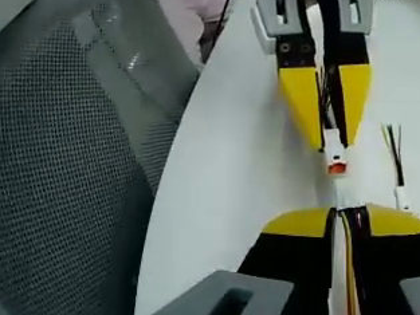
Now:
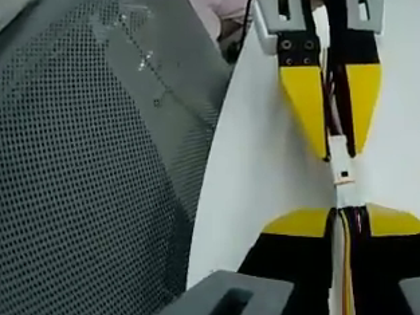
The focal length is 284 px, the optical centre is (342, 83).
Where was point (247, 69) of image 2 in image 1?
[218, 74]
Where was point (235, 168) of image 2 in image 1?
[198, 167]
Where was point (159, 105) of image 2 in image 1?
[132, 107]
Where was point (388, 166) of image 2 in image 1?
hidden
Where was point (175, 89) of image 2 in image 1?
[147, 92]
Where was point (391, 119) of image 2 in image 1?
hidden
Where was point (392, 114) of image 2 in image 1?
hidden
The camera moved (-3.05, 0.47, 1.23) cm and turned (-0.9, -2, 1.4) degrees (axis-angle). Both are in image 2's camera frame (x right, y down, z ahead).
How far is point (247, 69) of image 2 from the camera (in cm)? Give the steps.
Same point in image 1: (218, 74)
Lens distortion: too large to triangulate
Estimated depth: about 32.7 cm
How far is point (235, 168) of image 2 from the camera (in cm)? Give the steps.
Same point in image 1: (198, 167)
Lens distortion: too large to triangulate
Estimated depth: about 21.6 cm
